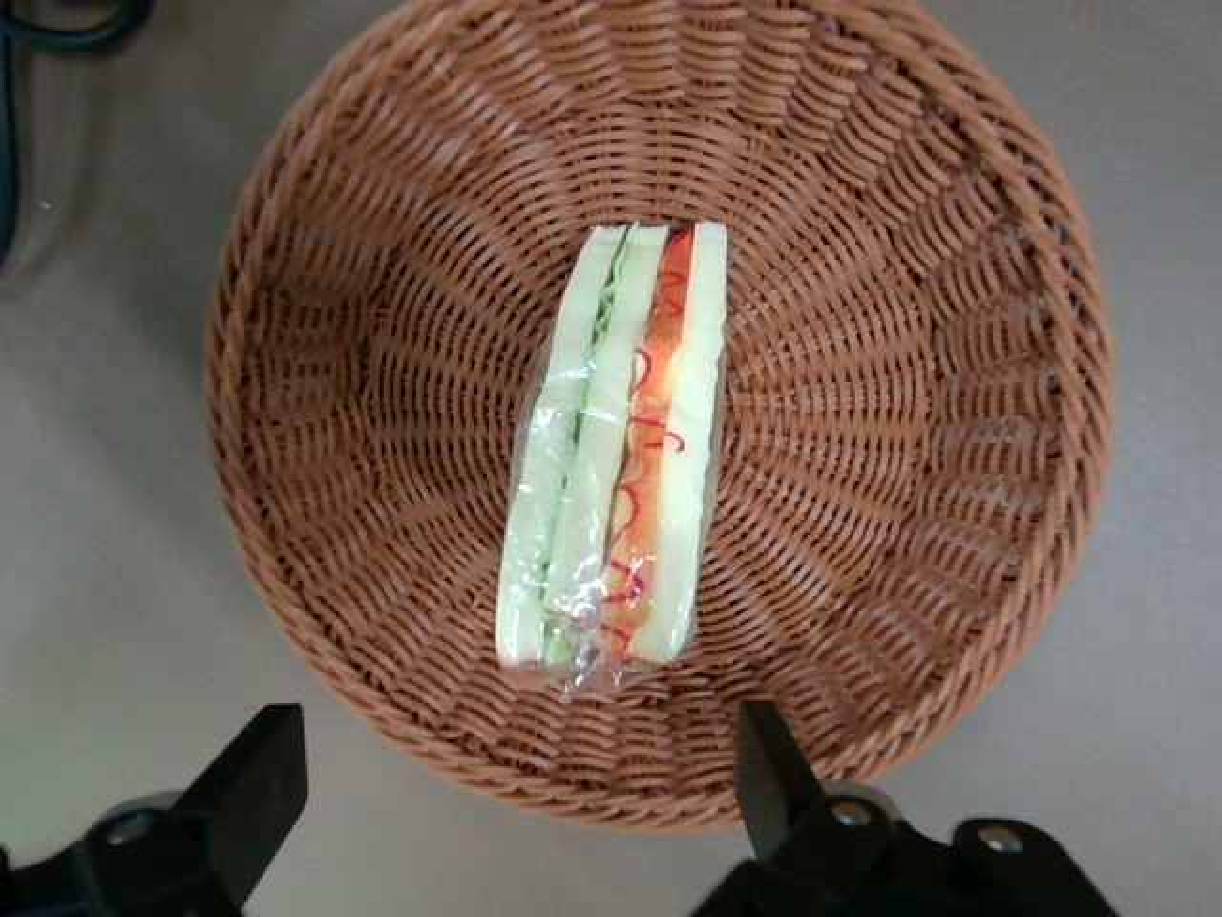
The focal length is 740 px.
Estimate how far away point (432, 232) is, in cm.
27.8
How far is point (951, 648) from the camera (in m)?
0.248
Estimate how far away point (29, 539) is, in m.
0.335
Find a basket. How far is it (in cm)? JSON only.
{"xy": [898, 440], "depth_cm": 27.0}
